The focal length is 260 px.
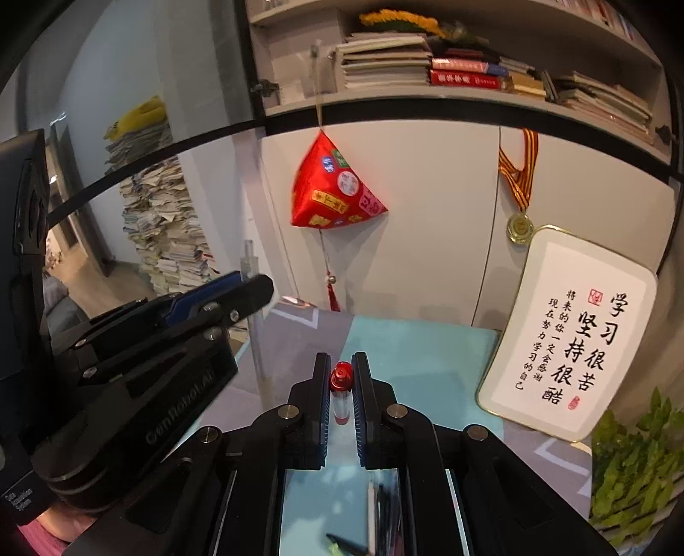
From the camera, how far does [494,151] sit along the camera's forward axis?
37.1cm

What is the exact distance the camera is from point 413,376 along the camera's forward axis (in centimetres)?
35.2

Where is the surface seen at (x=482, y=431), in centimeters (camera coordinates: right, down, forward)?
(4.3, 4.2, 6.3)

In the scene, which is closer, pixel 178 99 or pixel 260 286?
pixel 260 286

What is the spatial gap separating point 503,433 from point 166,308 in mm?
373

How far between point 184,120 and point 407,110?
53.0cm

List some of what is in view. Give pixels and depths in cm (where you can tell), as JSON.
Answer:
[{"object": "red fabric ornament", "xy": [333, 188], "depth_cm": 43.4}, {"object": "red-capped clear pen", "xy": [340, 385]}, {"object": "teal mat", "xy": [419, 355], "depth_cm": 37.9}, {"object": "medal", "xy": [519, 226], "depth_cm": 42.3}, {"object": "green plant", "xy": [633, 462]}]

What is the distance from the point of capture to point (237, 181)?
54.7 cm

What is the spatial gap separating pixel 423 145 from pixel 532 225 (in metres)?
0.262

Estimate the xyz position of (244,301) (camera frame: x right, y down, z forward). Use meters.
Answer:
(-0.048, 0.005, 0.126)

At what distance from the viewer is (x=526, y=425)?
24.7 cm

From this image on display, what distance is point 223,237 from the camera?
0.686 metres

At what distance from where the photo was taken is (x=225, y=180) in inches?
21.86

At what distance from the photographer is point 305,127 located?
1.616 feet

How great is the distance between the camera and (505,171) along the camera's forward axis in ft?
1.232

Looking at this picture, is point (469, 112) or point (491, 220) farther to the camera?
point (491, 220)

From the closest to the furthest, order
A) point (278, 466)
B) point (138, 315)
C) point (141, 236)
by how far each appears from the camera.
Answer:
point (278, 466) < point (138, 315) < point (141, 236)

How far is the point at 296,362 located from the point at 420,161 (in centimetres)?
42.5
